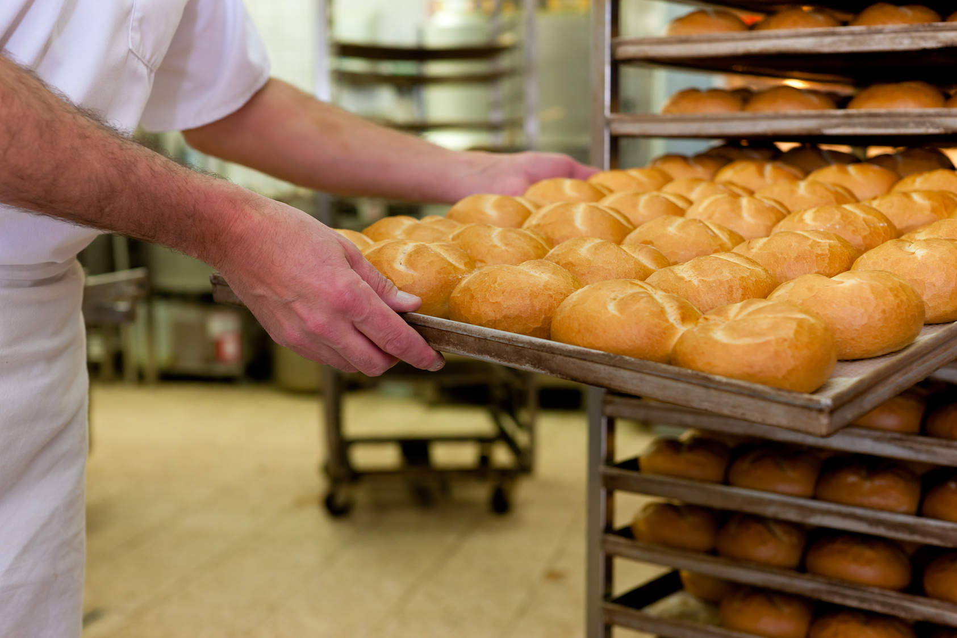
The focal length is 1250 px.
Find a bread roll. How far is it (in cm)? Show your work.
Position in the image: (859, 309)
Endpoints: (775, 290), (923, 326)
Span in the image = √((923 − 775)² + (326 − 290)²) = 152 px
Actual span ≈ 9.7 cm
Distance from the camera = focal length × actual span / span in the image = 1250 × 9.7 / 152 = 79.8 cm
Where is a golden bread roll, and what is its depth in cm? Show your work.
Position in the image: (761, 345)
Endpoints: (678, 340), (835, 351)
Span in the image = √((835 − 678)² + (351 − 340)²) = 157 px
Actual span ≈ 9.3 cm
Distance from the camera = focal length × actual span / span in the image = 1250 × 9.3 / 157 = 74.0 cm
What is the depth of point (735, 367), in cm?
73.6
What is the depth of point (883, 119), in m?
1.058
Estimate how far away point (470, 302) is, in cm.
86.6
